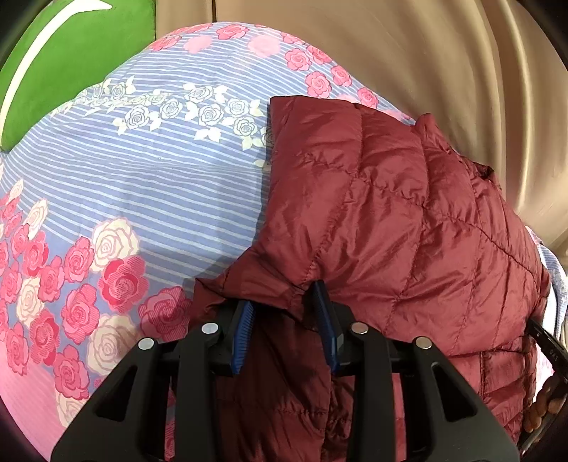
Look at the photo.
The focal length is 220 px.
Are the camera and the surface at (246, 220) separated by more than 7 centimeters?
yes
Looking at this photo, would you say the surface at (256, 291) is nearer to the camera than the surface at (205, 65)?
yes
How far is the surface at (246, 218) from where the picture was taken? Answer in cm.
14.3
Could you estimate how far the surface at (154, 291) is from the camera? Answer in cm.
10.1
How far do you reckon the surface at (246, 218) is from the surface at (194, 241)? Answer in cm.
3.8
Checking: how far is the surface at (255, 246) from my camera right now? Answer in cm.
11.4
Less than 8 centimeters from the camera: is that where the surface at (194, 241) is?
no
